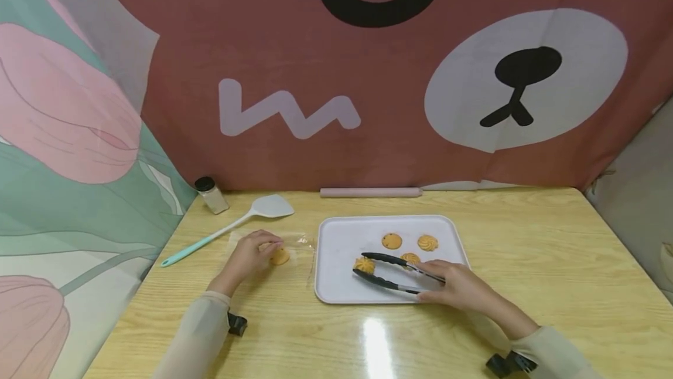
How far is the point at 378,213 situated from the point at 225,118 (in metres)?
0.417

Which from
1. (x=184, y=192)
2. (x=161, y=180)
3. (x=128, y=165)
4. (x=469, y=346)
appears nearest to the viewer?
(x=469, y=346)

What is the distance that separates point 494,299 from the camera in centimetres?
39.7

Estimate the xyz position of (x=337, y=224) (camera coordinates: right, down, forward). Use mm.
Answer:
(2, 91, 640)

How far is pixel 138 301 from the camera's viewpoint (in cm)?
55.1

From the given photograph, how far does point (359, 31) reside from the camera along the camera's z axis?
487mm

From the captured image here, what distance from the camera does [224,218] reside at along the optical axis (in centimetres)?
68.9

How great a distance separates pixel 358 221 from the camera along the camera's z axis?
64.4 centimetres

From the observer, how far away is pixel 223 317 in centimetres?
42.1

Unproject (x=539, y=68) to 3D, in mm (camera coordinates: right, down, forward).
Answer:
(354, -233, 485)

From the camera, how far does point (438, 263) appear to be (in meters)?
0.471

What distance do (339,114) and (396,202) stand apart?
28.9 cm

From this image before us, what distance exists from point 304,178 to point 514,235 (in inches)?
19.64

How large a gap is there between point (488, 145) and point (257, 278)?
58.4 cm

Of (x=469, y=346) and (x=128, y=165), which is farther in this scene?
(x=128, y=165)

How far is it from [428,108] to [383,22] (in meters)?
0.193

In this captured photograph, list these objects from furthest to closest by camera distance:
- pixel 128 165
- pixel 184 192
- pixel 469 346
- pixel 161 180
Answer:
pixel 184 192
pixel 161 180
pixel 128 165
pixel 469 346

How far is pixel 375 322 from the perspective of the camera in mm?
483

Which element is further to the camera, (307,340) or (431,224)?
(431,224)

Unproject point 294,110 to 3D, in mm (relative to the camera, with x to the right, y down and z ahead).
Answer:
(-83, -175, 561)

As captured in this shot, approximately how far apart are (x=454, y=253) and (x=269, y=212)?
43.1 cm

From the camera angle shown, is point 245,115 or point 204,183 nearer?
point 245,115

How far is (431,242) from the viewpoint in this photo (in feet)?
1.935
